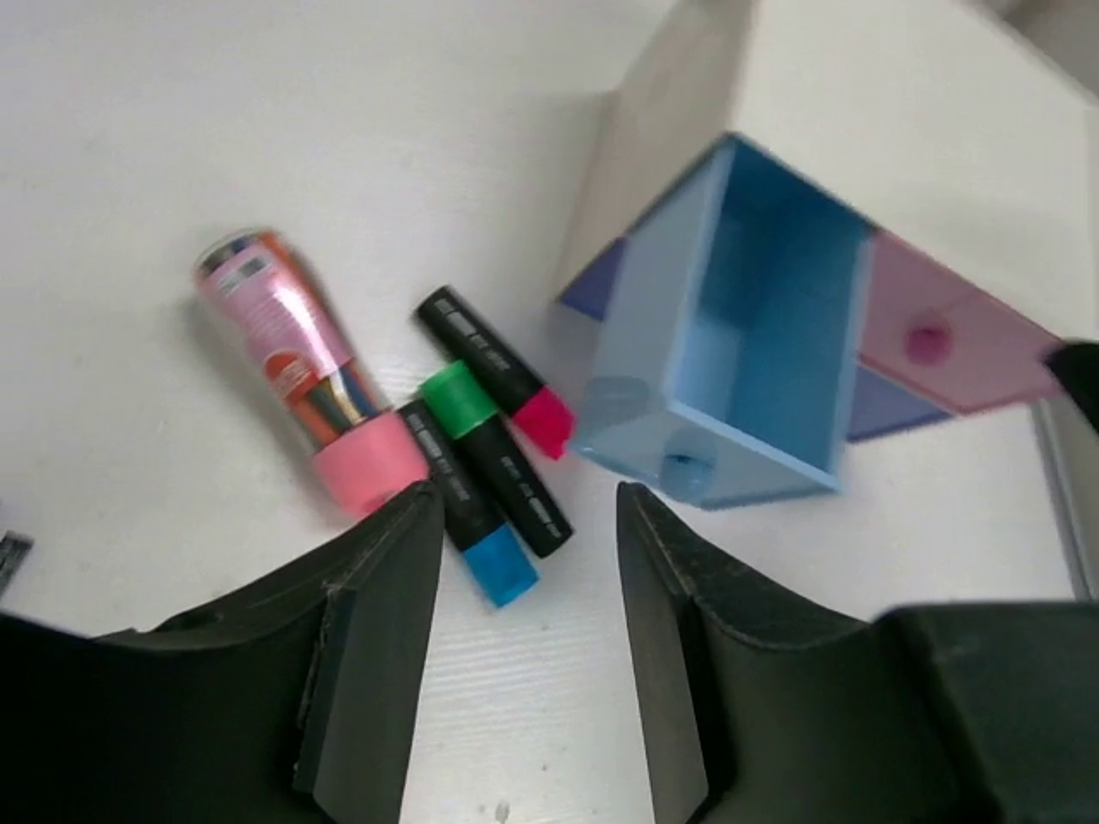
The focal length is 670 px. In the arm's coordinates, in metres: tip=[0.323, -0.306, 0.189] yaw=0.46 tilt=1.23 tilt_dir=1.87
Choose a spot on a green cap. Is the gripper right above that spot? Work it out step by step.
Green cap: pixel (455, 399)
Where the gripper would land: (378, 566)
Gap right in the picture ~ 0.028 m
Gap up in the picture ~ 0.080 m
Picture right, in the arm's axes = (cos(yaw), sin(yaw)) = (cos(0.46), sin(0.46)) = (0.896, 0.444)
Picture up, in the arm's axes = (-sin(yaw), cos(yaw)) = (-0.444, 0.896)
Move = gap right * picture right + gap up * picture up = 0.028 * (0.896, 0.444) + 0.080 * (-0.444, 0.896) = (-0.010, 0.084) m
Goal = tip + move = (0.323, -0.306) + (-0.010, 0.084) = (0.313, -0.222) m
Distance to move = sqrt((-0.010)**2 + 0.084**2) = 0.085 m
Lined up (within 0.02 m)? 0.085 >= 0.02, so no
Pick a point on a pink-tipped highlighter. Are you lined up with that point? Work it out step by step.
Pink-tipped highlighter: pixel (512, 385)
Where the gripper would land: (378, 566)
Gap right in the picture ~ 0.056 m
Gap up in the picture ~ 0.091 m
Picture right, in the arm's axes = (cos(yaw), sin(yaw)) = (cos(0.46), sin(0.46)) = (0.896, 0.444)
Picture up, in the arm's axes = (-sin(yaw), cos(yaw)) = (-0.444, 0.896)
Move = gap right * picture right + gap up * picture up = 0.056 * (0.896, 0.444) + 0.091 * (-0.444, 0.896) = (0.010, 0.106) m
Goal = tip + move = (0.323, -0.306) + (0.010, 0.106) = (0.333, -0.200) m
Distance to move = sqrt(0.010**2 + 0.106**2) = 0.106 m
Lined up (within 0.02 m)? 0.106 >= 0.02, so no
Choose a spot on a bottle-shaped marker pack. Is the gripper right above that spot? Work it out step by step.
Bottle-shaped marker pack: pixel (249, 275)
Where the gripper would land: (378, 566)
Gap right in the picture ~ -0.068 m
Gap up in the picture ~ 0.110 m
Picture right, in the arm's axes = (cos(yaw), sin(yaw)) = (cos(0.46), sin(0.46)) = (0.896, 0.444)
Picture up, in the arm's axes = (-sin(yaw), cos(yaw)) = (-0.444, 0.896)
Move = gap right * picture right + gap up * picture up = -0.068 * (0.896, 0.444) + 0.110 * (-0.444, 0.896) = (-0.110, 0.068) m
Goal = tip + move = (0.323, -0.306) + (-0.110, 0.068) = (0.213, -0.238) m
Distance to move = sqrt((-0.110)**2 + 0.068**2) = 0.129 m
Lined up (within 0.02 m)? 0.129 >= 0.02, so no
